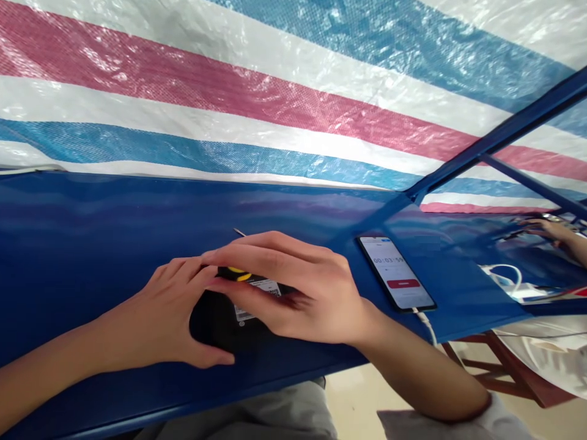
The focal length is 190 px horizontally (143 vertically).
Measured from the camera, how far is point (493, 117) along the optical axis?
1.323ft

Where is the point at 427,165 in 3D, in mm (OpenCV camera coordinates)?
(312, -172, 505)

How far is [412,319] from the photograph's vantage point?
300 mm

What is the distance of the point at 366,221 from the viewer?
681mm

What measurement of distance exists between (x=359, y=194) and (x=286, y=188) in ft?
0.79

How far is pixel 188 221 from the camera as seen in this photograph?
18.48 inches

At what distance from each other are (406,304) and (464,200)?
75.0 centimetres

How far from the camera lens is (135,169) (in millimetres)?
315

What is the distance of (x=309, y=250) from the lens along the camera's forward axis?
119 mm

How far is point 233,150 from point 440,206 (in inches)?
31.65

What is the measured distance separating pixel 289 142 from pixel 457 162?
1.291 ft

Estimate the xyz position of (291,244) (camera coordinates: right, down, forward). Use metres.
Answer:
(-0.002, 0.020, 0.117)

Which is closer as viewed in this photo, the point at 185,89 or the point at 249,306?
the point at 249,306

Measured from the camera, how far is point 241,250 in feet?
0.32

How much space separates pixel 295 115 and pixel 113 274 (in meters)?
0.63

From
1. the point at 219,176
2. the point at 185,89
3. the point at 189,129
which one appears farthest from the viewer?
the point at 219,176

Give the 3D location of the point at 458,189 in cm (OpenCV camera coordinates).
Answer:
(53.0, -13.2, 70.6)

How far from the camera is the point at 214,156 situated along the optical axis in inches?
13.24

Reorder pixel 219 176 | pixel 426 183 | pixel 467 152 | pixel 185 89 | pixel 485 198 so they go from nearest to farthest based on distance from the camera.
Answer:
pixel 185 89
pixel 219 176
pixel 467 152
pixel 426 183
pixel 485 198

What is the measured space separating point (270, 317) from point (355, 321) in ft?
0.19

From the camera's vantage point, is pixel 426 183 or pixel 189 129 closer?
pixel 189 129

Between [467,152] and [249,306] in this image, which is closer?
[249,306]

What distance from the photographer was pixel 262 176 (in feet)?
1.40
